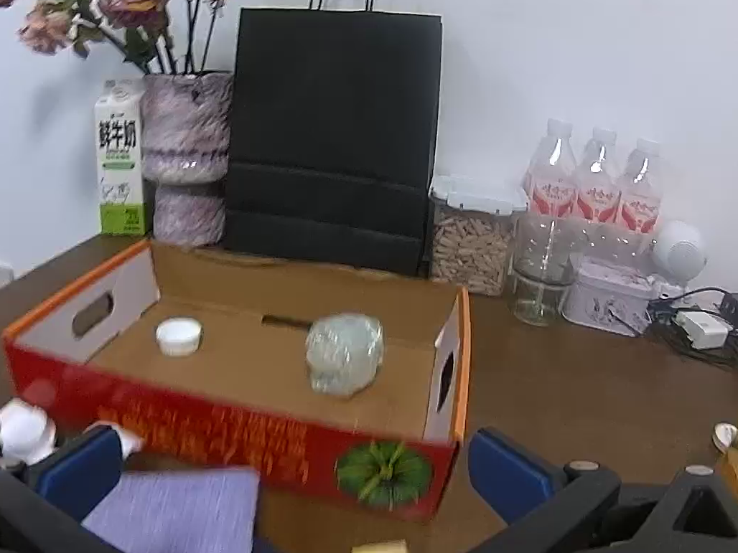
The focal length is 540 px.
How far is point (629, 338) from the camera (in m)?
0.549
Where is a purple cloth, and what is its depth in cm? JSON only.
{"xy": [189, 512], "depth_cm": 26.8}
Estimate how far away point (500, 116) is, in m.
0.634
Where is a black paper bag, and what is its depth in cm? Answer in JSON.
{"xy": [330, 132], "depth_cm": 60.7}
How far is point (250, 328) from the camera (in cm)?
53.1
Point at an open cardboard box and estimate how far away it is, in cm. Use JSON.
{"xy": [225, 426], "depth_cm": 32.5}
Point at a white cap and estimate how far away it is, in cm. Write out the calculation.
Location: (178, 337)
Endpoints: (155, 337), (202, 337)
Span in the image = 202 - 155 = 47 px
Real span ≈ 4.4 cm
Depth = focal length * real span / span in the image = 540 * 4.4 / 47 = 50.6 cm
